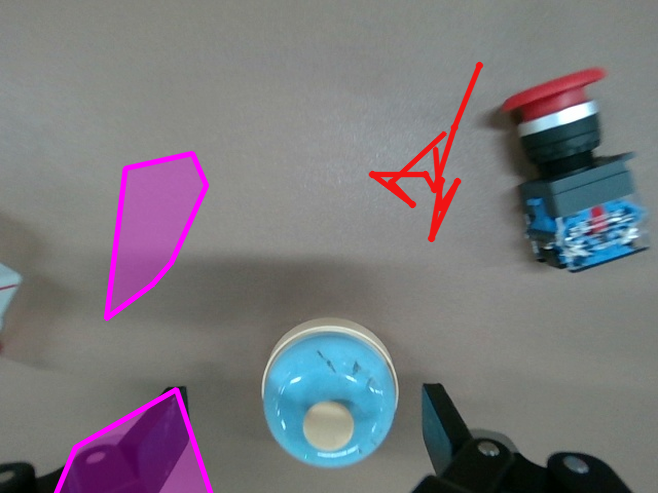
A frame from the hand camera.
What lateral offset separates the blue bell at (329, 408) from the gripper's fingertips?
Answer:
Right 0.010 metres
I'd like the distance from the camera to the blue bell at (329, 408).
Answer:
Approximately 0.156 metres
